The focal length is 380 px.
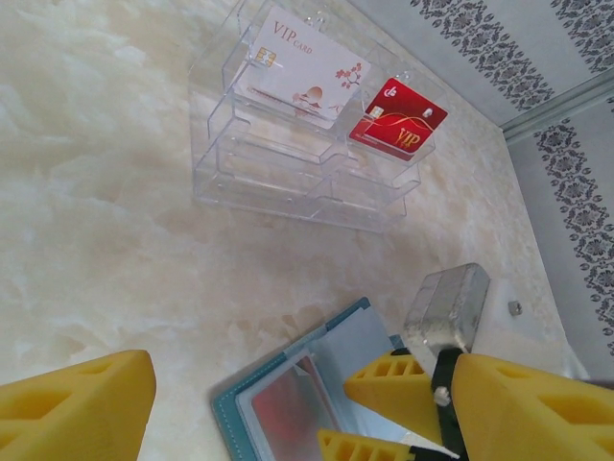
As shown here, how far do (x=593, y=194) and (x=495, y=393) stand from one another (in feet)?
2.705

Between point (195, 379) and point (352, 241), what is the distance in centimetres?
18.2

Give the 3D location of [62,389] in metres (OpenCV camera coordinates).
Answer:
(-0.045, 0.030, 0.071)

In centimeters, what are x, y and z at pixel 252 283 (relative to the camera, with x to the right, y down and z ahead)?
(-3.2, 3.3, 25.2)

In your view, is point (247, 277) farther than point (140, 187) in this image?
Yes

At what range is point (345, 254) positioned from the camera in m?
0.325

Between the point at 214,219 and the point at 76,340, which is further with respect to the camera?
the point at 214,219

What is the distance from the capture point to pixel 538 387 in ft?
0.237

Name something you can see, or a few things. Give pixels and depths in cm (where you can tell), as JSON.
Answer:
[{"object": "clear plastic tray", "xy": [278, 182]}, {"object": "white card", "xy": [302, 67], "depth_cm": 23.9}, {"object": "red card", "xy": [398, 120], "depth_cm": 30.9}]

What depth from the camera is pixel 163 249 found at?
220 millimetres

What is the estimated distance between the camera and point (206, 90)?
0.281 meters

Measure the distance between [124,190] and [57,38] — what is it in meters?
0.098

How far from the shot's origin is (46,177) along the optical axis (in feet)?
0.625

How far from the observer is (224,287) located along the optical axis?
238 mm

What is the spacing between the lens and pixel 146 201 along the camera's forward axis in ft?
0.729

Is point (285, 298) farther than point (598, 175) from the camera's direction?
No

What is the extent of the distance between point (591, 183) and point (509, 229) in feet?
0.803

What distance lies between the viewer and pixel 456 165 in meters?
0.558
